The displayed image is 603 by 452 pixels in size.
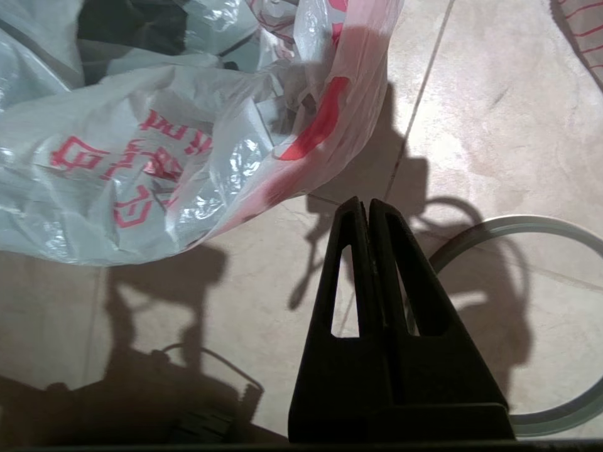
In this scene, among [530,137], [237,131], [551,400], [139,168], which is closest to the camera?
[237,131]

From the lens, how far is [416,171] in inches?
16.22

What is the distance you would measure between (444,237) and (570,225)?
4.99 inches

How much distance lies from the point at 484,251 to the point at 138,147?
13.88 inches

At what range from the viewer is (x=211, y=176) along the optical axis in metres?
0.169

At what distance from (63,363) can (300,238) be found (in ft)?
1.231

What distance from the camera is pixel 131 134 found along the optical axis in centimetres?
20.8

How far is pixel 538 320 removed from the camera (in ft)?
1.385

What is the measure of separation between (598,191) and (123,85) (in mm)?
421

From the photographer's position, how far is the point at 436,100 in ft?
1.282

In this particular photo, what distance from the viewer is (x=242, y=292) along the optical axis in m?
0.490

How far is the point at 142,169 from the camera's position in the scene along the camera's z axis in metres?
0.192

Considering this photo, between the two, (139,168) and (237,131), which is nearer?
(237,131)

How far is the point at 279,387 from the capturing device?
512 mm

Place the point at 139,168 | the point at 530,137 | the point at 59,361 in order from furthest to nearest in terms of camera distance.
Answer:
the point at 59,361
the point at 530,137
the point at 139,168

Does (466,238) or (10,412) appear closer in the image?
(466,238)

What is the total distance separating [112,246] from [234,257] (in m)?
0.303

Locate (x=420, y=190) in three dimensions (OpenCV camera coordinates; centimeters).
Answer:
(12.4, -3.7, 41.6)

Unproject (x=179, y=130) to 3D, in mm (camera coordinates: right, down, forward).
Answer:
(-62, -49, 214)

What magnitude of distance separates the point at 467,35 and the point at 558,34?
82 millimetres

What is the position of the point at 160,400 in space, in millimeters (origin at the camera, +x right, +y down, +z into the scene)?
(-186, 232, 554)

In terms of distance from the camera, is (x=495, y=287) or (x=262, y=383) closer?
(x=495, y=287)

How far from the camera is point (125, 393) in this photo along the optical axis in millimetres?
562
